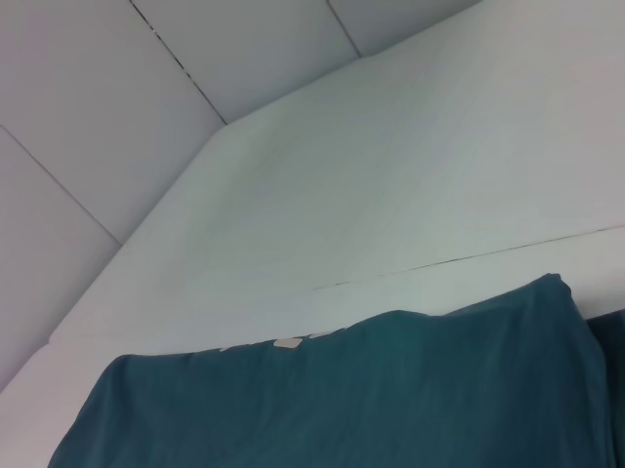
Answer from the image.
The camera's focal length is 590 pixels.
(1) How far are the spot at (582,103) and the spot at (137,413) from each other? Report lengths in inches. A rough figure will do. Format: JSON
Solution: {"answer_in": 20}
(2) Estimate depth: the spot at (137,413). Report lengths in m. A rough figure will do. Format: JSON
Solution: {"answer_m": 0.57}
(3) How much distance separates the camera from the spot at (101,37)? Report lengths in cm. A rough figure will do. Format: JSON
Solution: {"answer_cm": 111}
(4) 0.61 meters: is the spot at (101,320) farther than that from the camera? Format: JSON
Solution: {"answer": true}
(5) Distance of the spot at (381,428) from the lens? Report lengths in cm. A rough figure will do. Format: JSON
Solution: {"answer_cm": 38}
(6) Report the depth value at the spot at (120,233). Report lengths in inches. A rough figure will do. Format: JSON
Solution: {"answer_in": 43}
